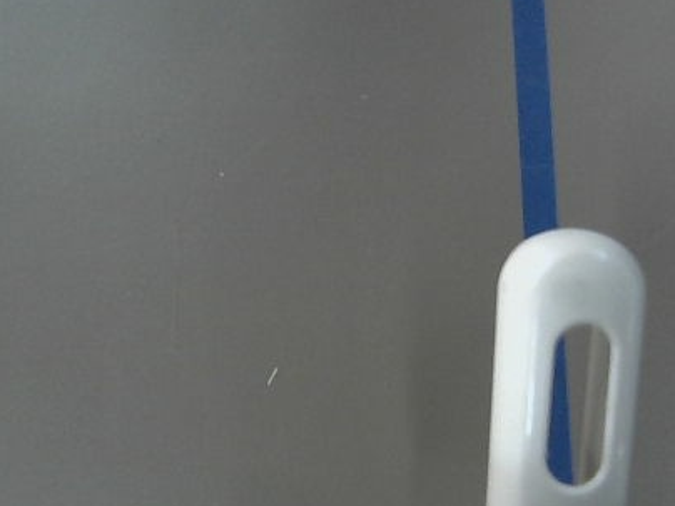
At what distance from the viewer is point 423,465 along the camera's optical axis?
0.677ft

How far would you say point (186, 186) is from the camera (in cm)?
22.6

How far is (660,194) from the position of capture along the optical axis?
0.219m

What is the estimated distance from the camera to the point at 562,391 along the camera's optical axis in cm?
20.9

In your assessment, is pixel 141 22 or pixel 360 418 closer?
pixel 360 418

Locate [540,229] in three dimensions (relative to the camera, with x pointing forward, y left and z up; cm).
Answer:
(22.0, -5.8, 0.7)

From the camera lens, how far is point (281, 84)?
231 millimetres

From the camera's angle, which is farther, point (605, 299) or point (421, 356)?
point (421, 356)

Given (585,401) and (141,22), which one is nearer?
(585,401)

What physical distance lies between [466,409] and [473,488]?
0.021m

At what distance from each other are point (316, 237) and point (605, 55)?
4.01 inches

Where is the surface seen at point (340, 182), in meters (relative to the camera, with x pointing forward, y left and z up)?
(0.224, -0.001, 0.020)

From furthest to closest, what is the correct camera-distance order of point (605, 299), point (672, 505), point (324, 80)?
point (324, 80) > point (672, 505) > point (605, 299)

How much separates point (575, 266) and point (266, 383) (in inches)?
3.71

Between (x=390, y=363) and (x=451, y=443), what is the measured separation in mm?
27

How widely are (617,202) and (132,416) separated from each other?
148mm

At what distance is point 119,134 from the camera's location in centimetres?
23.0

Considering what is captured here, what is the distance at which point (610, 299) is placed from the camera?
7.04 inches

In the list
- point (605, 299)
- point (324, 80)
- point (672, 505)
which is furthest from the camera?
point (324, 80)

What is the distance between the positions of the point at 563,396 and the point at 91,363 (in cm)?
13.0

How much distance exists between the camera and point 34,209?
0.227 m

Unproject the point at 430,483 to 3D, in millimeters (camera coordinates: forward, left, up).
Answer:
(205, -25, -62)

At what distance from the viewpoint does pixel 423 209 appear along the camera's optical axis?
0.221 metres
